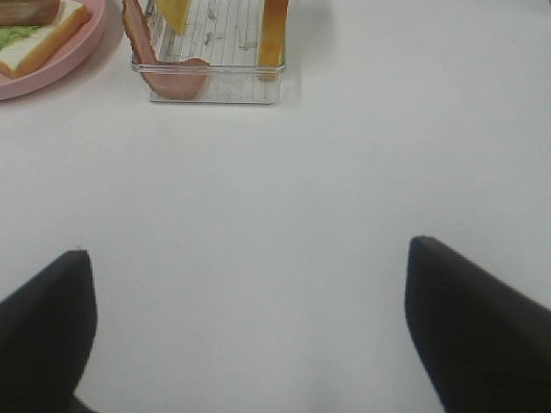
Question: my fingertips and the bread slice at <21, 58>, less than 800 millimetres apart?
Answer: yes

